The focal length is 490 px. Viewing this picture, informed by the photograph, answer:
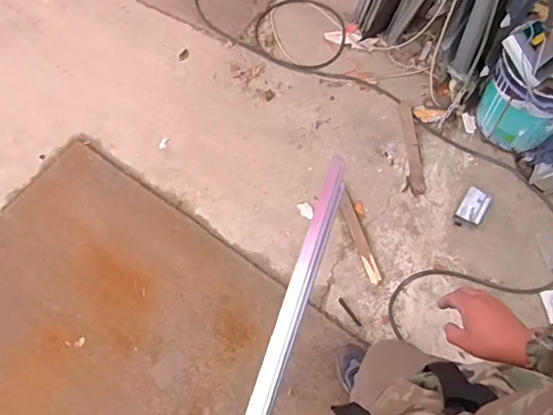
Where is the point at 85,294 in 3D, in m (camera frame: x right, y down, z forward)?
(-0.608, 0.280, 1.661)

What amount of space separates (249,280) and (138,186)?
1.773 feet

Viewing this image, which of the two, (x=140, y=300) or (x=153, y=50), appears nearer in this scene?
(x=140, y=300)

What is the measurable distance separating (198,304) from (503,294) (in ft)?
3.14

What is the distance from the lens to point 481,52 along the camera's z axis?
1.58 metres

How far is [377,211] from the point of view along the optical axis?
5.397ft

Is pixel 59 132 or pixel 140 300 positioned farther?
pixel 59 132

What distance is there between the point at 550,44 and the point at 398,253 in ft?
2.56

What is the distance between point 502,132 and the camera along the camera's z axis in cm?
164.7

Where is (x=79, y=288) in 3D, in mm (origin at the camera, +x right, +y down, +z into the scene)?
(-630, 263, 1675)

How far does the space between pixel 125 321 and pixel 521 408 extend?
1.44 metres

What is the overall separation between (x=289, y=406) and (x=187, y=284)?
1.606 feet

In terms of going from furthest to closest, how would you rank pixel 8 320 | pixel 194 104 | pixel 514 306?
pixel 194 104 → pixel 8 320 → pixel 514 306

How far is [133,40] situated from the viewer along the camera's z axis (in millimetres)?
2093

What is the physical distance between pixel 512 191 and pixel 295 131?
0.81 metres

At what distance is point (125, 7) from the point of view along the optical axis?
2170 mm

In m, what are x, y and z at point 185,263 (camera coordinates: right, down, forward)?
(-0.287, 0.179, 1.629)

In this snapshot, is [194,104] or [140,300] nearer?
[140,300]

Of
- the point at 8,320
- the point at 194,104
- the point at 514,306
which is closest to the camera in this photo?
the point at 514,306

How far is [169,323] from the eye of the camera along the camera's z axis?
1558 mm

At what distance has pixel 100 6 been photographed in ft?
7.16

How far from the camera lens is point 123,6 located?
2171 mm

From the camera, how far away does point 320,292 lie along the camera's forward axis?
1.53 m
